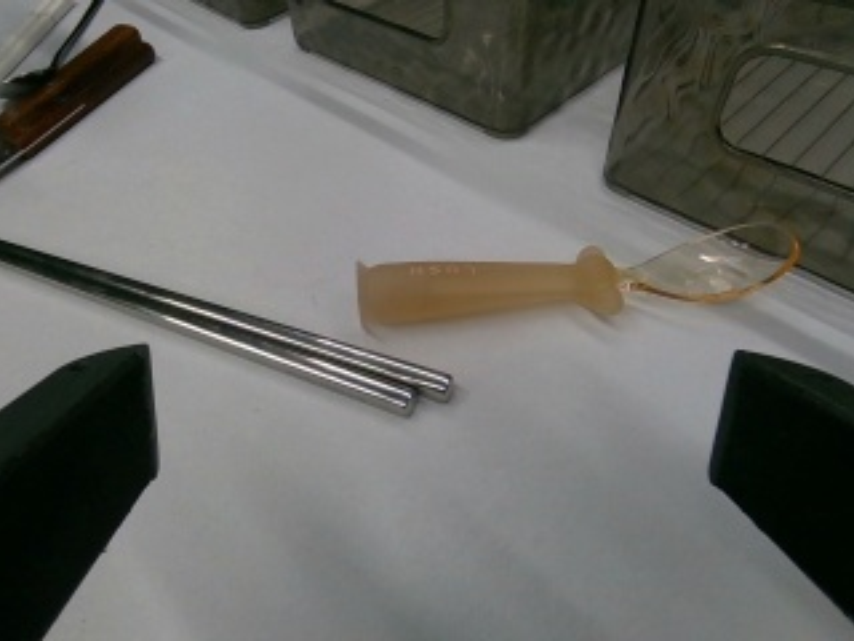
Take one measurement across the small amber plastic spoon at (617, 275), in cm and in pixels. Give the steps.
Real size ≈ 13.6 cm
Endpoints: (358, 303), (796, 257)
Apparent size = √((796 − 358)² + (303 − 257)²) = 440 px
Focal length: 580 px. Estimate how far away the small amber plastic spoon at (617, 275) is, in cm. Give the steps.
Depth = focal length × real size ÷ apparent size = 580 × 13.6 ÷ 440 = 17.9 cm
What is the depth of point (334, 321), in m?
0.187
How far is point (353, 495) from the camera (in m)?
0.149
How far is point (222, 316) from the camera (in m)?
0.191
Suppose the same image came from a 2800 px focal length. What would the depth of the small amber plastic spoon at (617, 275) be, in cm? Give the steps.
Depth = focal length × real size ÷ apparent size = 2800 × 13.6 ÷ 440 = 86.5 cm
